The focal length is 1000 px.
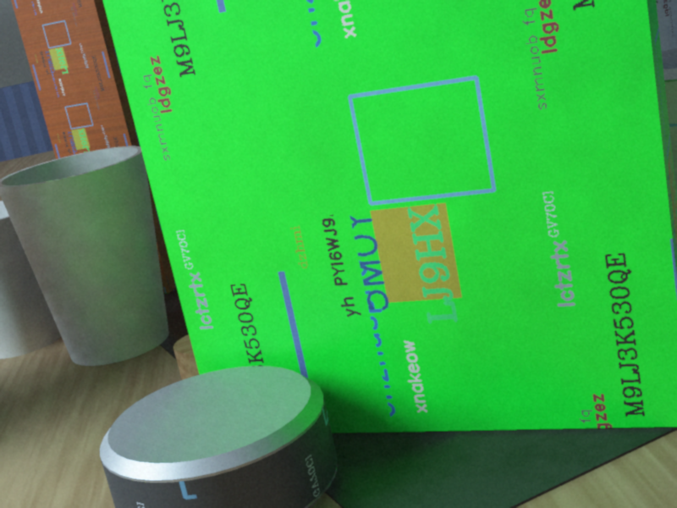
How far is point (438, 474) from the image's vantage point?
0.367 m

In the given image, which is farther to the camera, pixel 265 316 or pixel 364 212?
pixel 265 316

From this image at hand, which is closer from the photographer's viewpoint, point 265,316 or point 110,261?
point 265,316

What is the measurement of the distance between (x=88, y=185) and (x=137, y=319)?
0.080 meters

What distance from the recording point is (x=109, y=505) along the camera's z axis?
39.6 cm

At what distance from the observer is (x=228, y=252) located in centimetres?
40.1

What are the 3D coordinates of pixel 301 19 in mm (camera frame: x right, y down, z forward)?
(-13, -84, 359)

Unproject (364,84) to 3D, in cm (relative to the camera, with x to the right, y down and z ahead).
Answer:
(0.9, -6.1, 36.0)

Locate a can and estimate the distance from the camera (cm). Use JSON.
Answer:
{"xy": [223, 444], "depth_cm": 34.5}

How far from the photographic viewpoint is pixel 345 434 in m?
0.412

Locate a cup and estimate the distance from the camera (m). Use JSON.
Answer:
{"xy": [92, 251], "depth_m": 0.524}

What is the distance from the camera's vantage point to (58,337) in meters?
0.613

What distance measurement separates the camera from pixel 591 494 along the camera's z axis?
0.337 m

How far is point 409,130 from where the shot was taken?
14.17 inches

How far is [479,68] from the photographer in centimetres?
34.4

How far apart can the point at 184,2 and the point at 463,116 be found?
0.112 meters

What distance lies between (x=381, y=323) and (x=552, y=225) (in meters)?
0.078

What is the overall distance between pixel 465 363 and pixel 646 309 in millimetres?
71
